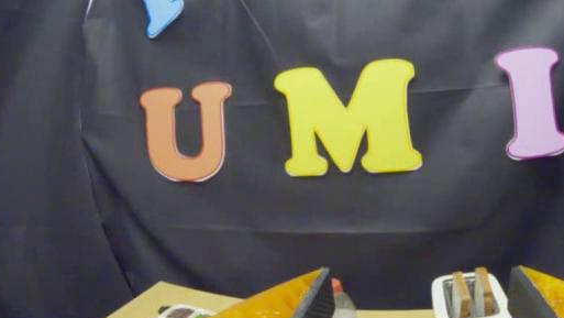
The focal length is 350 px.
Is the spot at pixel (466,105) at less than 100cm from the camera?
yes
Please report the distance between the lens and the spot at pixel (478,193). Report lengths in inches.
29.1in
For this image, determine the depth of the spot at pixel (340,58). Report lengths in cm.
84.4cm
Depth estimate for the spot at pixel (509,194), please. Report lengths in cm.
71.3cm
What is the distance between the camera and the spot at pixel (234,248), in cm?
99.1cm
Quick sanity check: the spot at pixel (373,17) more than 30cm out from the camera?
yes
